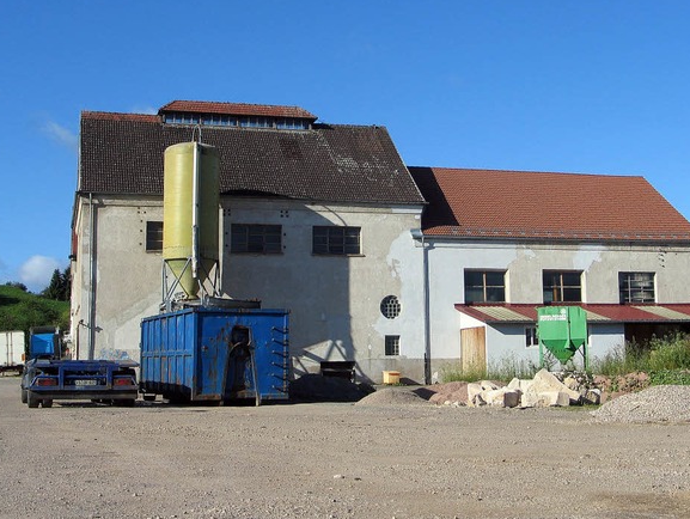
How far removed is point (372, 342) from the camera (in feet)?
117

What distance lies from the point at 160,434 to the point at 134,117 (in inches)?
1002

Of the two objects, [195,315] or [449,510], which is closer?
[449,510]

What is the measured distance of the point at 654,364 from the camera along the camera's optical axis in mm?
28336

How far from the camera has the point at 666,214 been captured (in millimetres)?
41621

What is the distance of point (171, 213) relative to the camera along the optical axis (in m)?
31.4

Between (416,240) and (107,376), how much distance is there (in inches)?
692

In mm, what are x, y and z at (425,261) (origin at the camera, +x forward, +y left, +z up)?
(36671, -3301, -73)

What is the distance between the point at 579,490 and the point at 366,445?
15.8 feet

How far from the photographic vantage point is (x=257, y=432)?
16.0 meters

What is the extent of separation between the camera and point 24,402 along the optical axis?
78.8ft

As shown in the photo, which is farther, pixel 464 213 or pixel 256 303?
pixel 464 213

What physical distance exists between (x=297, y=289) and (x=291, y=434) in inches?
781

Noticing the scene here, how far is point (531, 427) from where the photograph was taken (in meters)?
17.0

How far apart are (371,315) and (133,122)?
13.0m

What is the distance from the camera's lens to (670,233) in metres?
39.9

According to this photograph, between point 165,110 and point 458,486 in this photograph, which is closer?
point 458,486

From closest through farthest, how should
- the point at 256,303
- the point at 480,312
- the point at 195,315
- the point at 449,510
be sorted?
the point at 449,510 < the point at 195,315 < the point at 256,303 < the point at 480,312

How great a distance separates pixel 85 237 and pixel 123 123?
6387 mm

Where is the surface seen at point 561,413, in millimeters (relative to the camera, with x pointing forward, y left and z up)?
(20650, -5008, -3555)

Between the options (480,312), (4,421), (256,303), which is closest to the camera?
(4,421)

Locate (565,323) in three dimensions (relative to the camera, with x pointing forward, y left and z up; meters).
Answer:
(28.75, -7.09, -2.06)

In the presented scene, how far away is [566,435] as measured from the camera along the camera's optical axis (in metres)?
15.3
